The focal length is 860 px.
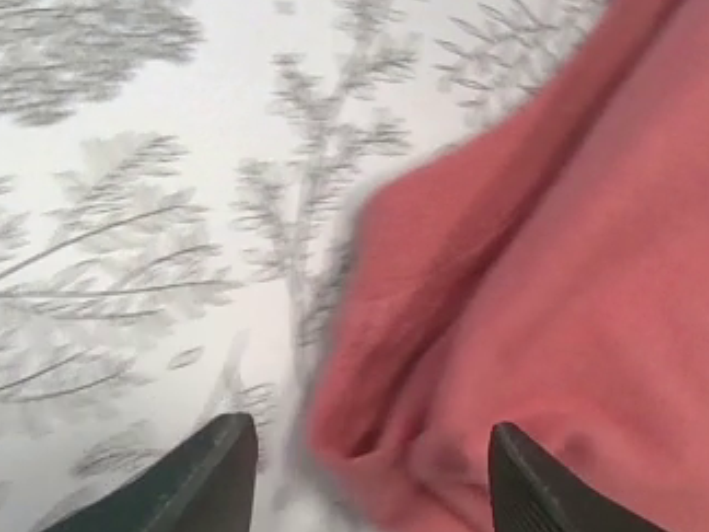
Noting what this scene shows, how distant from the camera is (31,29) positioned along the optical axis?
0.588ft

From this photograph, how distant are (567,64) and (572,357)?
77mm

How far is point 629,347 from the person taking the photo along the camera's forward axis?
199 mm

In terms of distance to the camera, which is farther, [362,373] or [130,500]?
[362,373]

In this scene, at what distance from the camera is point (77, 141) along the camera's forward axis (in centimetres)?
17.9

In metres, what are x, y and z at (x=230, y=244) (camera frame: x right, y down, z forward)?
(-0.027, -0.004, 0.186)

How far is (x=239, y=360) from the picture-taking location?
0.183 m

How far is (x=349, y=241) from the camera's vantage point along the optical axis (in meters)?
0.195

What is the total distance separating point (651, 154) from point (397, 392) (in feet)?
0.268

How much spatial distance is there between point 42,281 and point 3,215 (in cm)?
1.5

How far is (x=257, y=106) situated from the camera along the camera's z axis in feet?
0.632

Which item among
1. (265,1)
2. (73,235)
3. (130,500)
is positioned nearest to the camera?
(130,500)

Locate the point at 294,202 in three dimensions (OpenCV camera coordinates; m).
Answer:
(-0.013, -0.014, 0.192)

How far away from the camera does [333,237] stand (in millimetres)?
194

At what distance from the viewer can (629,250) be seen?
20.2 centimetres

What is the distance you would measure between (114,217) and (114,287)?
15 mm

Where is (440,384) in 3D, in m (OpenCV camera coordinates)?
(0.018, 0.025, 0.182)

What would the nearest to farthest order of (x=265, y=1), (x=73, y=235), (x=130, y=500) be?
(x=130, y=500) → (x=73, y=235) → (x=265, y=1)

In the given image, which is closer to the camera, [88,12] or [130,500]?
[130,500]

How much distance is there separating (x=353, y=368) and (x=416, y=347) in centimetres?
1.5

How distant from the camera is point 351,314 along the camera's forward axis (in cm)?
18.9

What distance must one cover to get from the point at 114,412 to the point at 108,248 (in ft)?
0.110

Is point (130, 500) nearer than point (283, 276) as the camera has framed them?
Yes
